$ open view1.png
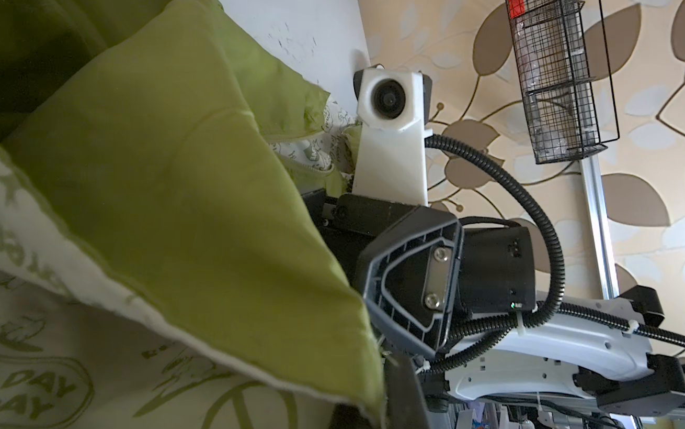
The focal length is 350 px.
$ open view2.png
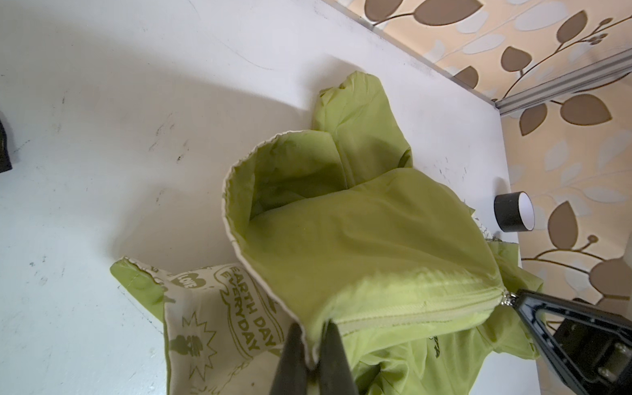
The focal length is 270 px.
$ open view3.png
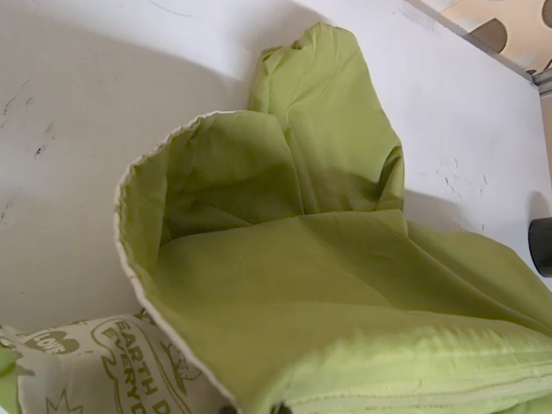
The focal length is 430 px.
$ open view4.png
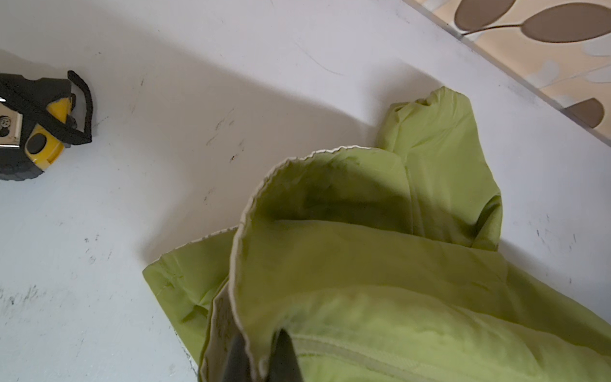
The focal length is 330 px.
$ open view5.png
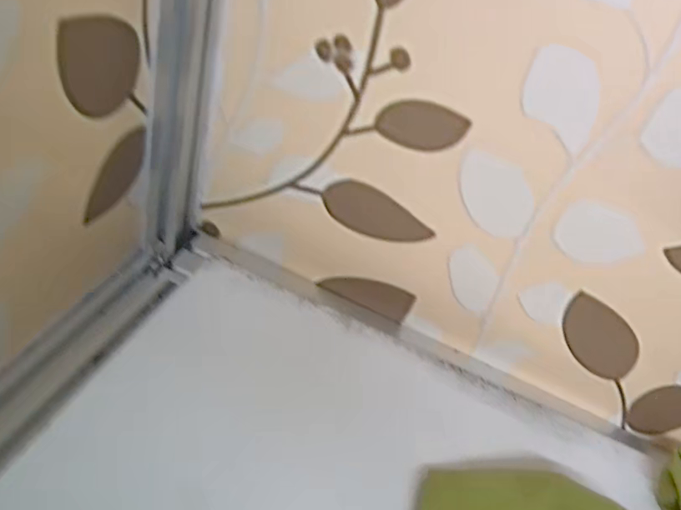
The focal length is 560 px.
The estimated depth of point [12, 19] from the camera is 38.6 cm.
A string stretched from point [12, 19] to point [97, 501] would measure 27.6 cm.
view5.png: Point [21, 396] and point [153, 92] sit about 24.0 cm from each other.
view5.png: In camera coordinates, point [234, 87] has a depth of 54.6 cm.
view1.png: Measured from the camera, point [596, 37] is 59.2 cm away.
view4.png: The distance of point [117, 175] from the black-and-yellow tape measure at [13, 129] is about 7.1 cm.
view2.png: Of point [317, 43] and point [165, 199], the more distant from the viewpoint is point [317, 43].
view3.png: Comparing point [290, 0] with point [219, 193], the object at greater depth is point [290, 0].
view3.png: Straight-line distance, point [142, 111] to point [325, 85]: 17.0 cm.
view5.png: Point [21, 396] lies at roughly 50.2 cm from the camera.
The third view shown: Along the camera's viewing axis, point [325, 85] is 39.0 cm out.
